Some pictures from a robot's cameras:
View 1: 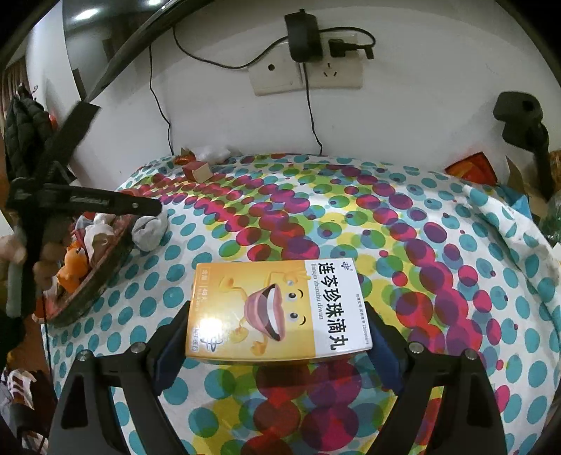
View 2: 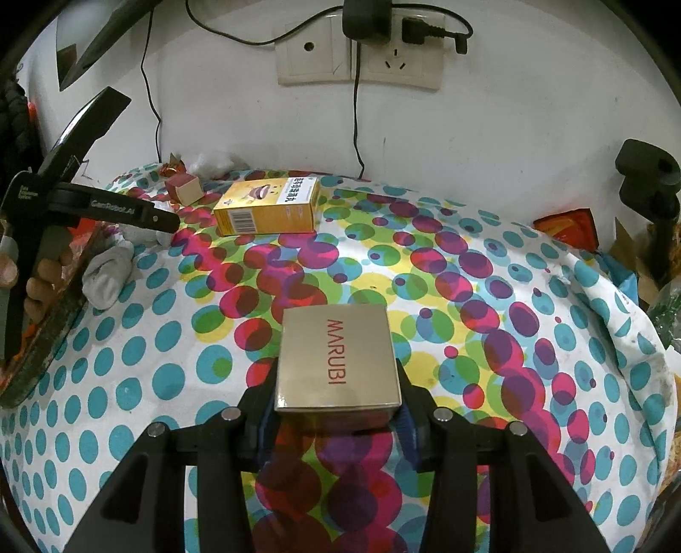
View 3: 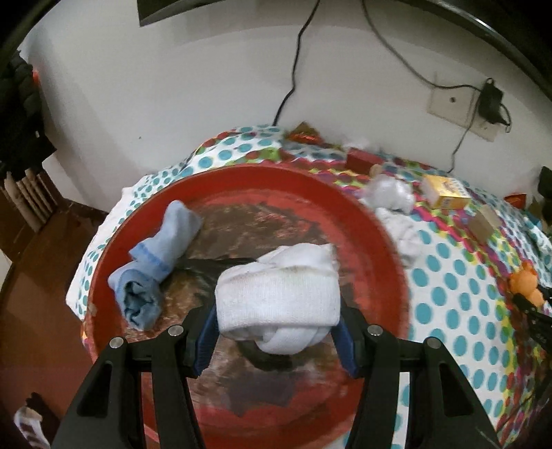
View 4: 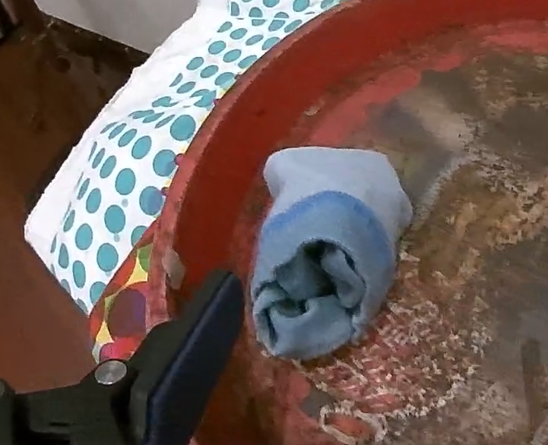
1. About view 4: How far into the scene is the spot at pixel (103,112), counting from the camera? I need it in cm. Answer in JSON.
{"answer_cm": 54.6}
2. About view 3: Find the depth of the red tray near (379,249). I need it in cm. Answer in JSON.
{"answer_cm": 19.9}
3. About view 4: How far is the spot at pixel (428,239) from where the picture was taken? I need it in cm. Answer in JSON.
{"answer_cm": 18.2}
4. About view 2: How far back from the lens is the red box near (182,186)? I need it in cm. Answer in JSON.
{"answer_cm": 24.8}
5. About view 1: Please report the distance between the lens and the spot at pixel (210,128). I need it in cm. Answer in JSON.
{"answer_cm": 38.1}
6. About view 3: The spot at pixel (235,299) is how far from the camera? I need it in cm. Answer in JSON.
{"answer_cm": 8.3}
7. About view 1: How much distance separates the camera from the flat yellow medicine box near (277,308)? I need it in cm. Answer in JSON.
{"answer_cm": 9.4}
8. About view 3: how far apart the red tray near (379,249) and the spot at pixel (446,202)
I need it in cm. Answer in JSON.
{"answer_cm": 18.3}
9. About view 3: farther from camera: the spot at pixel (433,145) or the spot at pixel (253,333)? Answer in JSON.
{"answer": "spot at pixel (433,145)"}
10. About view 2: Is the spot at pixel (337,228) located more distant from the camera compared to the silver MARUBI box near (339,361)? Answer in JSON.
{"answer": true}
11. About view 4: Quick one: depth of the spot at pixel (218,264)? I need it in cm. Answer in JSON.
{"answer_cm": 19.7}
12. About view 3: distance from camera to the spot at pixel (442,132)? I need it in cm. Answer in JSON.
{"answer_cm": 27.5}
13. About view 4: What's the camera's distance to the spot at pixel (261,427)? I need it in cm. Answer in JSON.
{"answer_cm": 16.2}
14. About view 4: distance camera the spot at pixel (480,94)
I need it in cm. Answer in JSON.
{"answer_cm": 21.2}
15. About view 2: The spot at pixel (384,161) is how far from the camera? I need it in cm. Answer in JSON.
{"answer_cm": 25.0}
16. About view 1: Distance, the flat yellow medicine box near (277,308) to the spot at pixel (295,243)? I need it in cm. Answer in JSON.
{"answer_cm": 11.8}
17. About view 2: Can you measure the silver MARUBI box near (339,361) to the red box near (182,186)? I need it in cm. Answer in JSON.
{"answer_cm": 28.0}
